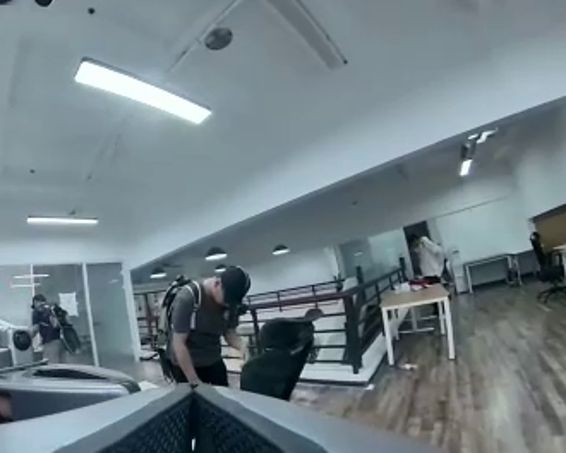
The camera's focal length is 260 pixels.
Straight-line distance, the spot at pixel (x=240, y=155) to the spot at pixel (x=124, y=177) (meters)? Roughly is fine.
2.4
What distance separates the spot at pixel (x=179, y=203) from the spot at pixel (x=14, y=229) (meters)? Roughly is fine.
3.3
In this picture, how far from the camera is the spot at pixel (x=251, y=175) (meters)? Roughly is fine.
3.6
Give me the range from the camera to the spot at pixel (x=14, y=229). Give it in meters. Roughly is fine.
3.1
How far away from the viewer does the spot at pixel (x=124, y=177) sit (meters)? Roughly is fine.
4.2
